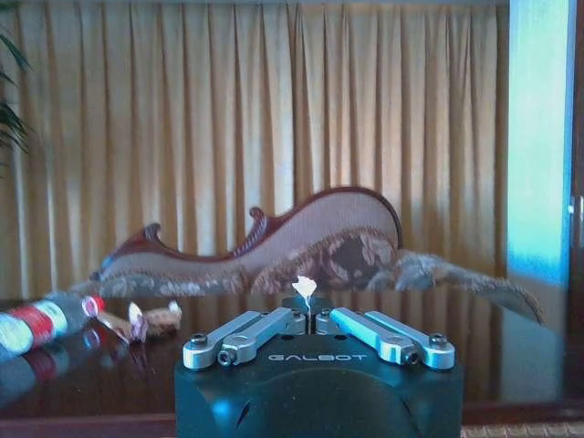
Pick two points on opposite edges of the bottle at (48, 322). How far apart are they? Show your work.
Real span ≈ 5.9 cm
Edges: (39, 301), (54, 337)
Apparent span = sqrt((54 - 39)^2 + (337 - 301)^2) = 39 px
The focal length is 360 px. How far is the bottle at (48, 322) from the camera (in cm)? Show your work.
Depth = focal length * real span / apparent span = 360 * 5.9 / 39 = 54.5 cm
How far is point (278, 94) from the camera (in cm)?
244.4
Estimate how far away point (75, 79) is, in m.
2.384
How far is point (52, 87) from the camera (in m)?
2.377
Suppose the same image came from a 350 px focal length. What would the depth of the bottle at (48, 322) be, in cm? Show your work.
Depth = focal length * real span / apparent span = 350 * 5.9 / 39 = 52.9 cm
